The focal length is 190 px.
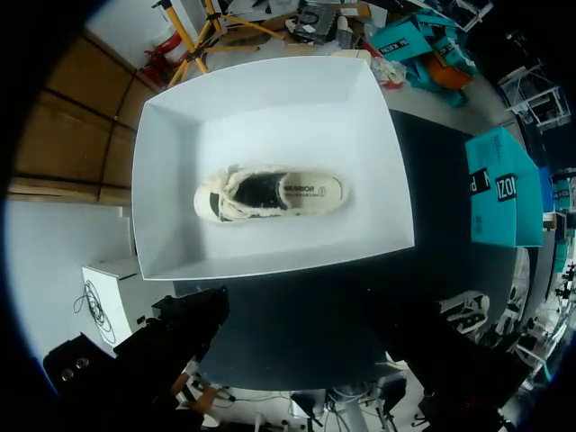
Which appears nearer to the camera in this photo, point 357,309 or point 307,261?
point 307,261

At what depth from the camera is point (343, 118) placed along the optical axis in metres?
0.34

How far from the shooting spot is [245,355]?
1.129 feet

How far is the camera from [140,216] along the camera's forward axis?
213 mm

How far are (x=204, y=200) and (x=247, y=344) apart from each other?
1.021ft

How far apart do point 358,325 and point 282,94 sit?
19.25 inches

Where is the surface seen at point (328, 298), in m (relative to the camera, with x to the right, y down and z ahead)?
(0.066, 0.148, 0.346)

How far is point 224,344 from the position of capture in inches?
13.52

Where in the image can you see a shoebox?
[269, 260]

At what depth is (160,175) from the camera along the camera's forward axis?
0.27m

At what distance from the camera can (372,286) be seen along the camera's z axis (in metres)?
0.35

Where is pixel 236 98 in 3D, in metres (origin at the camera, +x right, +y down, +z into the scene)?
(-0.109, -0.228, 0.286)

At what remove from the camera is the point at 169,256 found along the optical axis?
10.97 inches

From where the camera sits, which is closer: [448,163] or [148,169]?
[148,169]

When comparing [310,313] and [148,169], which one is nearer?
[148,169]

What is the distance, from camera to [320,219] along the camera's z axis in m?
0.34

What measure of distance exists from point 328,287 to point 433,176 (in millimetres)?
347

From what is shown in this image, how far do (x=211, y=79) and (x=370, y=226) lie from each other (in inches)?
14.89
